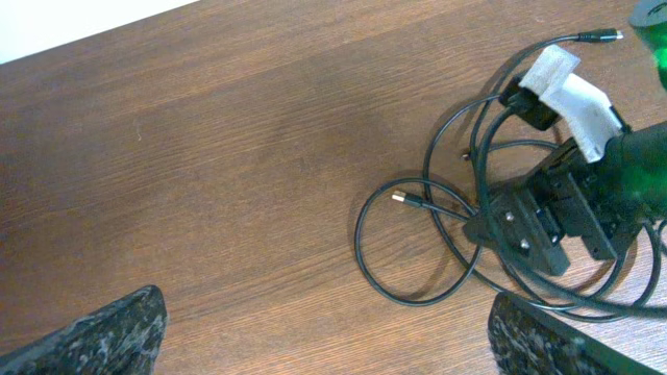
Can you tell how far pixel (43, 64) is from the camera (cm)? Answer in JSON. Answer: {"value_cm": 47.9}
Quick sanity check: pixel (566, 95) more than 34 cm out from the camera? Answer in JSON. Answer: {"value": false}
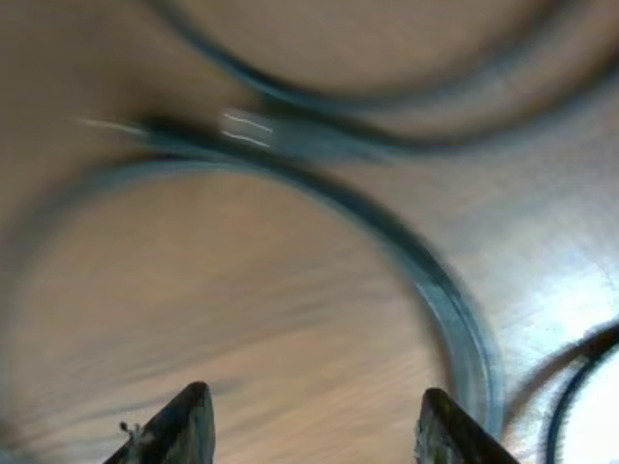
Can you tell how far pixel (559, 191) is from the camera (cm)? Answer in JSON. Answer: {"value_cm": 16.7}
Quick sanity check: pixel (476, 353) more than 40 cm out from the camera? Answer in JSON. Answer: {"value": false}
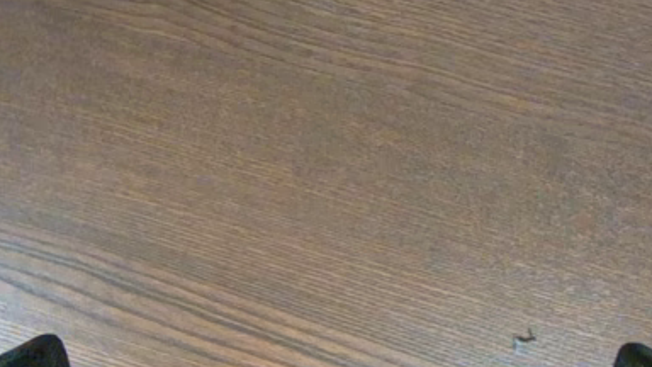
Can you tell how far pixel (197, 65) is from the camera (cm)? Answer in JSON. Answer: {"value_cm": 32.0}
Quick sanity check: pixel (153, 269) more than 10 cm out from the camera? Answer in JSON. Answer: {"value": true}
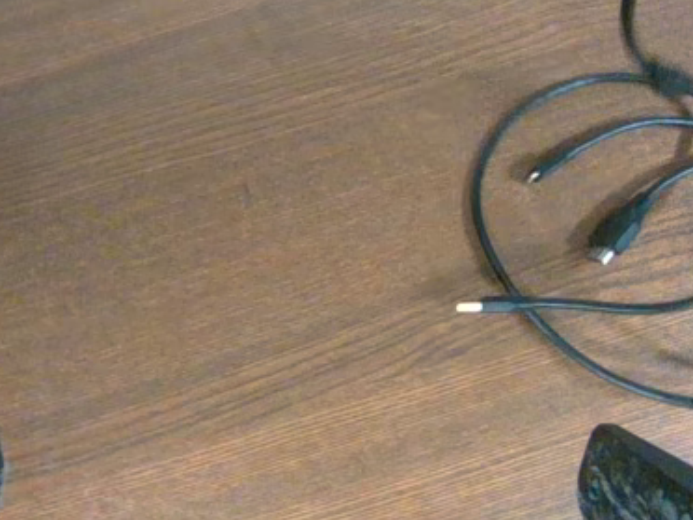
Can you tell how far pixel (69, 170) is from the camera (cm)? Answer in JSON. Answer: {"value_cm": 40.2}
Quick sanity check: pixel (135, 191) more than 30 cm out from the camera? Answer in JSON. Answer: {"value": true}
